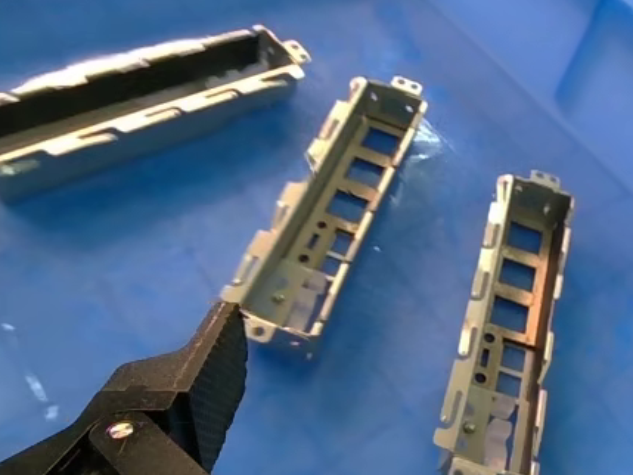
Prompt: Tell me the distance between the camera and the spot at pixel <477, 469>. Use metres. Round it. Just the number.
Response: 0.18

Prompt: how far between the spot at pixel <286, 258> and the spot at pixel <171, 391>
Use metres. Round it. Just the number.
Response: 0.13

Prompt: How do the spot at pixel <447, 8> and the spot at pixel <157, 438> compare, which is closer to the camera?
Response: spot at pixel <157, 438>

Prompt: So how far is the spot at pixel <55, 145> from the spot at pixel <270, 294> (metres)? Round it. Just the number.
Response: 0.09

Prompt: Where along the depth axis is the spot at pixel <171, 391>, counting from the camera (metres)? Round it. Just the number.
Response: 0.12

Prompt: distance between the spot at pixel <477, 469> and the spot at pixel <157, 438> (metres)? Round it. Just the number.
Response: 0.11

